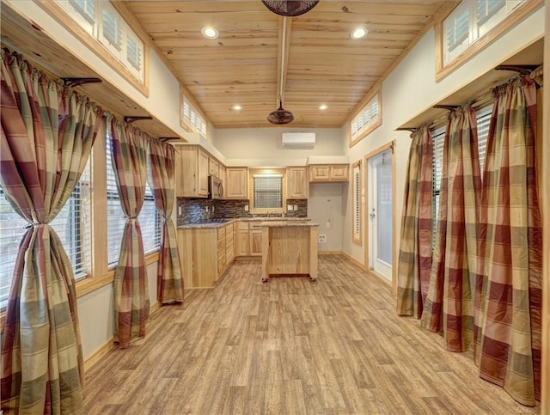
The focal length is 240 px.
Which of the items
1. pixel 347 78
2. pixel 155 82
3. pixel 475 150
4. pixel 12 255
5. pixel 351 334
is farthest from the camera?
pixel 347 78

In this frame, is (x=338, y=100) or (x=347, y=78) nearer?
(x=347, y=78)

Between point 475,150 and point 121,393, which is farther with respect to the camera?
point 475,150

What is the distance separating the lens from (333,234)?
6.26 metres

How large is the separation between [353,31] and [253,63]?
1352 millimetres

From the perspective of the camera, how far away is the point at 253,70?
3.54 meters

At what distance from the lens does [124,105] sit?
6.77ft

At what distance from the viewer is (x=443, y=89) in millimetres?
2490

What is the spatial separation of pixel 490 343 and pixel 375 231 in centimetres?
279

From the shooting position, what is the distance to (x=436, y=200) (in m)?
2.72

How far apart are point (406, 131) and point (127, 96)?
3183 millimetres

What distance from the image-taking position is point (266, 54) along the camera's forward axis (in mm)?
3168

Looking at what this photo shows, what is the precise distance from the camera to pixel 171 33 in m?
2.77

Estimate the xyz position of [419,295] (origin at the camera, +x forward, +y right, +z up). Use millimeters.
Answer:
(2646, 1610, -975)

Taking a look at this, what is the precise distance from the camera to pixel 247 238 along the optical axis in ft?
18.9

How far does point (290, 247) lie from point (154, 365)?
2773 millimetres

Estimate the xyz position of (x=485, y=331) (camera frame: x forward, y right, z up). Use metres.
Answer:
(1.75, 1.54, -0.91)

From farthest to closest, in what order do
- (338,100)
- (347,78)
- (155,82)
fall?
(338,100) > (347,78) > (155,82)

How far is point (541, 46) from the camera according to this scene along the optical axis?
1341 millimetres

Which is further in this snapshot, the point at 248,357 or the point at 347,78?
the point at 347,78

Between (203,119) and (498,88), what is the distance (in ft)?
15.8

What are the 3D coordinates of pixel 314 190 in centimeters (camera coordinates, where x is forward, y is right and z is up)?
(630, 106, 45)

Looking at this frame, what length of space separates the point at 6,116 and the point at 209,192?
3229 millimetres
